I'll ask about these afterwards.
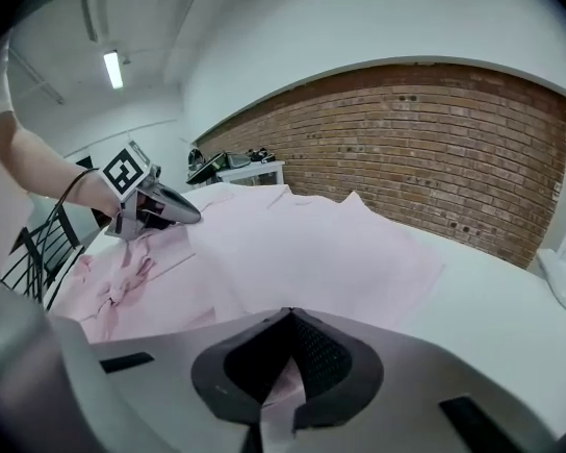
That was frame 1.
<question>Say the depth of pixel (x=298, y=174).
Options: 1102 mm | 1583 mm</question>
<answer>1583 mm</answer>
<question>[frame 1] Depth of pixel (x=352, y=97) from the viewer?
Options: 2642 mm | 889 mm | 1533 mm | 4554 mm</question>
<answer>889 mm</answer>
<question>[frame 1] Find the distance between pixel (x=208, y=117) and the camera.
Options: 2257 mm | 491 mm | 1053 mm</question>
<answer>2257 mm</answer>
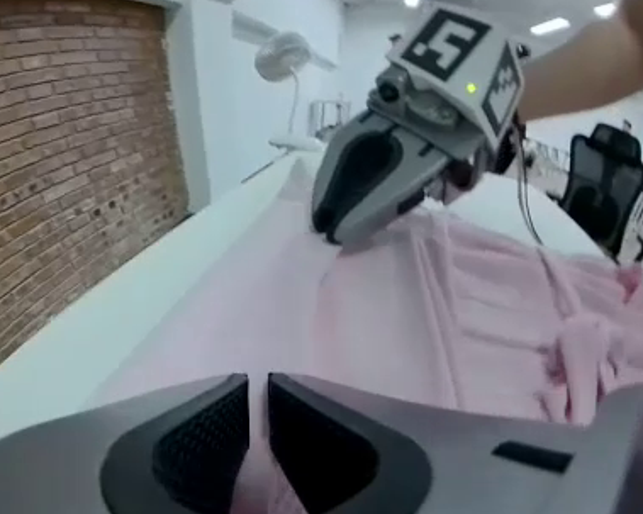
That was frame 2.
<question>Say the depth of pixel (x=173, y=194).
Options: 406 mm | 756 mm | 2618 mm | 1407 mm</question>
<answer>1407 mm</answer>
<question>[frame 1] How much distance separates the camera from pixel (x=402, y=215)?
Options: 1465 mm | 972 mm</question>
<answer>972 mm</answer>
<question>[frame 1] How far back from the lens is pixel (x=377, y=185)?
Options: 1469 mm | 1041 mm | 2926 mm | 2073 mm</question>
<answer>1041 mm</answer>
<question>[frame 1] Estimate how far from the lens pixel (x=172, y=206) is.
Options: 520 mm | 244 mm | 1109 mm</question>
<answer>244 mm</answer>
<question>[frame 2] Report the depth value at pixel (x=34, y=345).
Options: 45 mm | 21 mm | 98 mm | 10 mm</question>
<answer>98 mm</answer>
